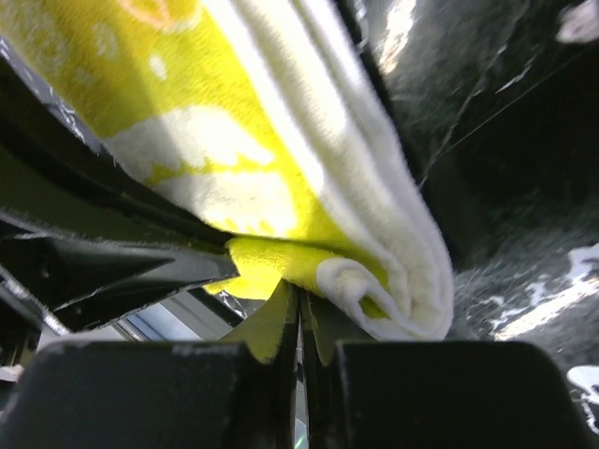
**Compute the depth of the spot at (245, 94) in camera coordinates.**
98 millimeters

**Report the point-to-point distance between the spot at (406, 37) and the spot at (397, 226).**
48 millimeters

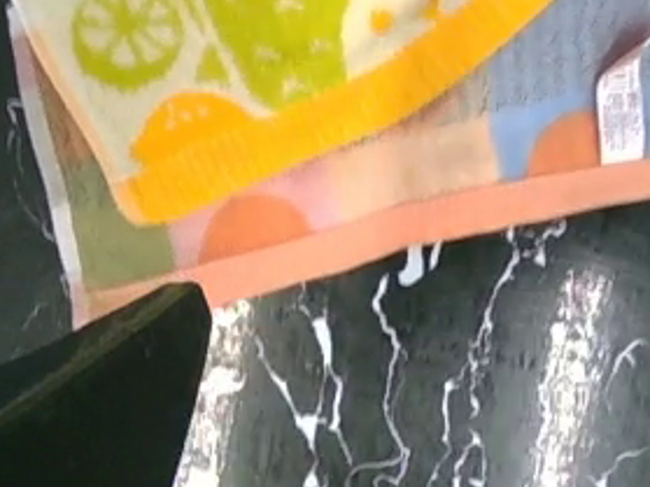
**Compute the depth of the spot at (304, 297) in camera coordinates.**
327 millimeters

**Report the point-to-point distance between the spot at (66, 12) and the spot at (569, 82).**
168 millimeters

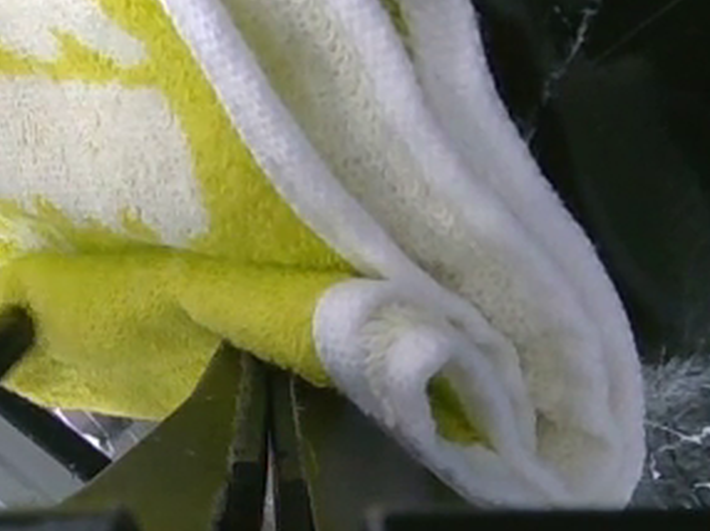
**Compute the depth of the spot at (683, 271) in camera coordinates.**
105 millimeters

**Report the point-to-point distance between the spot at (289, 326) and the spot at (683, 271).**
43 millimeters

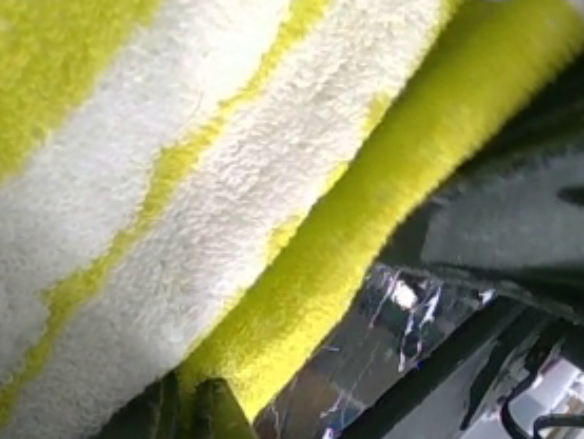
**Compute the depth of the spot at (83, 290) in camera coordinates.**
94 millimeters

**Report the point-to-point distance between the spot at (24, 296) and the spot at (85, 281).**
8 millimeters

